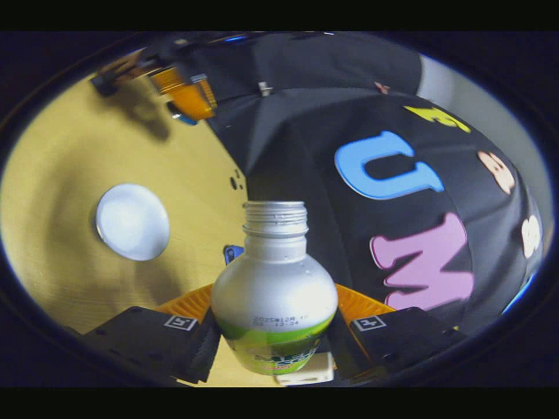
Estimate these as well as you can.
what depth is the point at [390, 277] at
39.8cm.
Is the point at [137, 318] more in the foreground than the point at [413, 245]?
Yes.
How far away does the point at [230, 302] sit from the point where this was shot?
7.8cm.
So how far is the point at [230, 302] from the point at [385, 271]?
46.4cm.
